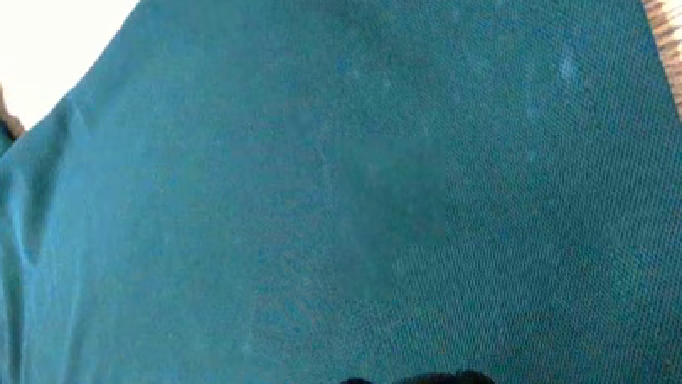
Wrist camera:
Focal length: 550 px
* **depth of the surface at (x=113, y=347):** 31 cm.
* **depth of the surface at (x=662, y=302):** 12 cm.
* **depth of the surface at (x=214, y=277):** 24 cm.
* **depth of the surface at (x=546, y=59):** 14 cm.
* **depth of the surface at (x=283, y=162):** 20 cm.
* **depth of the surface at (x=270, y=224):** 21 cm.
